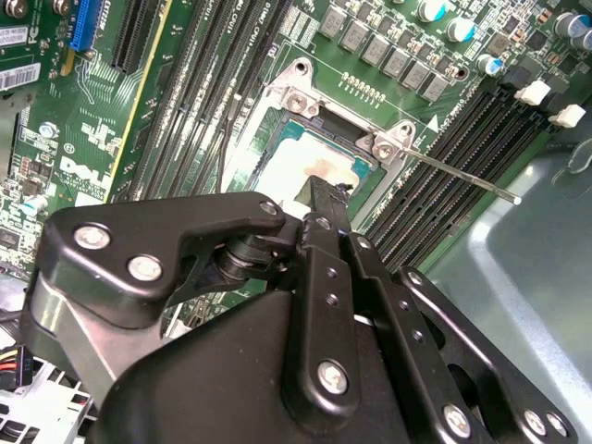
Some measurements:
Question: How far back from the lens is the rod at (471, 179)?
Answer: 0.125 meters

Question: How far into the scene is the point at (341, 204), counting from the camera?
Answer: 0.152 meters

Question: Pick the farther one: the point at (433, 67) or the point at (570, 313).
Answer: the point at (433, 67)

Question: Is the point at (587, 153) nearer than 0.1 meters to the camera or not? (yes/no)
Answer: no

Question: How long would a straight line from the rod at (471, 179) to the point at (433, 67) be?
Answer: 0.060 meters

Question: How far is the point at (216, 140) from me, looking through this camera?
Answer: 0.174 meters

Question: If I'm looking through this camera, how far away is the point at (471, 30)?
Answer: 0.141 meters

